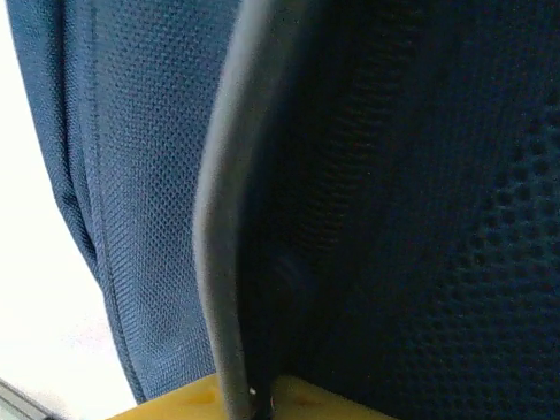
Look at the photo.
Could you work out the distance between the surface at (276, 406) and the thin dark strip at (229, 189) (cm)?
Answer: around 3.9 centimeters
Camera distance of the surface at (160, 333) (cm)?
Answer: around 12.0 centimeters
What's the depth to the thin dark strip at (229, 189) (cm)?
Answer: around 6.2 centimeters
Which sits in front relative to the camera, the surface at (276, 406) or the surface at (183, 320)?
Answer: the surface at (276, 406)
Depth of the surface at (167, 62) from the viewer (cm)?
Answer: around 9.5 centimeters
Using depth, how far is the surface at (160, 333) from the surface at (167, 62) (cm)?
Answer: around 7.0 centimeters
